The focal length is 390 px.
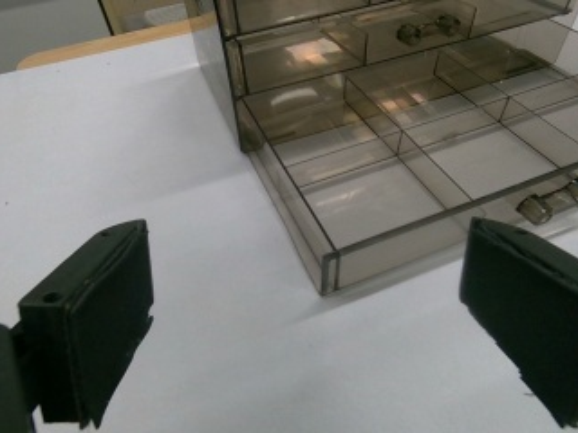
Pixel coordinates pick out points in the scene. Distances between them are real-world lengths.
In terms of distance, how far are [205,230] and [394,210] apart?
0.099 meters

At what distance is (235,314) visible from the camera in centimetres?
17.0

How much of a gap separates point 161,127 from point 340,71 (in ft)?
0.416

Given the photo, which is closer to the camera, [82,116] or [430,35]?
[430,35]

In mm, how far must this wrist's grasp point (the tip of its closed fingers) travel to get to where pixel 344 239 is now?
85

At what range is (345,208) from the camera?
0.686 feet

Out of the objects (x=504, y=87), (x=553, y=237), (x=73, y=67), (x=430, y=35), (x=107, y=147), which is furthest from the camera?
(x=73, y=67)

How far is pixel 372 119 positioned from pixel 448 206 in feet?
0.272

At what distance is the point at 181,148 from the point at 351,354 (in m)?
0.166

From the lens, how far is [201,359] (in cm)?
15.7

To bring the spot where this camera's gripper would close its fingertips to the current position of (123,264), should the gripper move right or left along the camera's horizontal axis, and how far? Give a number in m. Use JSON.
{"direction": "left", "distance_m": 0.036}

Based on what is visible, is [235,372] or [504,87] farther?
[504,87]

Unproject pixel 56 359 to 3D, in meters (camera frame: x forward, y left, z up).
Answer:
(0.060, 0.037, -0.023)

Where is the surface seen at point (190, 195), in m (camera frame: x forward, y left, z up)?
(0.221, 0.056, 0.012)

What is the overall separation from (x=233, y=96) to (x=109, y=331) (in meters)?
0.166

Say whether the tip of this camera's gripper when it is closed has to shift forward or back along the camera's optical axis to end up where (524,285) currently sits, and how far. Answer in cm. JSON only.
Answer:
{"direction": "back", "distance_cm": 3.4}

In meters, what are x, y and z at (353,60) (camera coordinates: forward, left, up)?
(0.226, -0.036, 0.089)

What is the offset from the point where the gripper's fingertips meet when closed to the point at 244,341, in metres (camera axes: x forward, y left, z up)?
(0.048, 0.021, -0.045)

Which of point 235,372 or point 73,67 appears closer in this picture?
point 235,372

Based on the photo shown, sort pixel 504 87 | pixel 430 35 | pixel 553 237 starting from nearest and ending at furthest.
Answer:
pixel 553 237, pixel 430 35, pixel 504 87

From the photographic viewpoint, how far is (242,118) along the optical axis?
223 millimetres

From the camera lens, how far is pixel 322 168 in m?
0.231

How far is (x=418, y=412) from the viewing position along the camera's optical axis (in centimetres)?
14.2

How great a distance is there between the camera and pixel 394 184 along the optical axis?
0.719 feet

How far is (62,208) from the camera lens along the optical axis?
0.220 metres

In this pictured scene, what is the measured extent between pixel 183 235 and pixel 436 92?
0.190 m

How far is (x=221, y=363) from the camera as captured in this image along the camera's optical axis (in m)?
0.156
